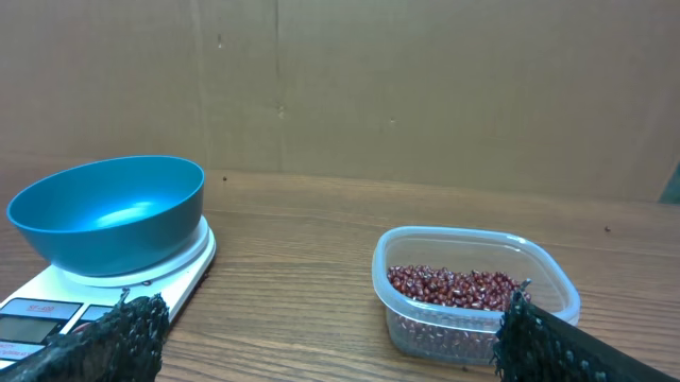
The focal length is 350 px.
Does dragging the blue bowl @ (107, 215) leftward take it away from the middle of the image?
Yes

Mirror this picture across its horizontal midline: is the blue bowl @ (107, 215) now right or left of centre?
Left

